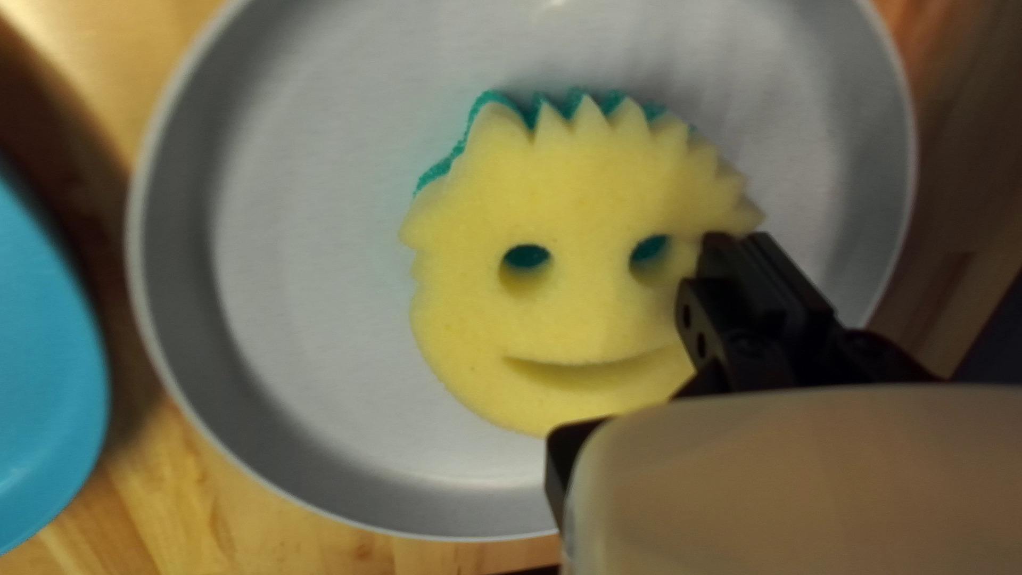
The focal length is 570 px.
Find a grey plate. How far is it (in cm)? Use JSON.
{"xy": [288, 213], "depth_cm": 17.2}
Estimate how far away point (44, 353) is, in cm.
18.2
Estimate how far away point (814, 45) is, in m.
0.168
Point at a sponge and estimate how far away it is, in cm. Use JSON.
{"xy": [564, 309], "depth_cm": 15.7}
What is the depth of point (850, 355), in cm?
10.7
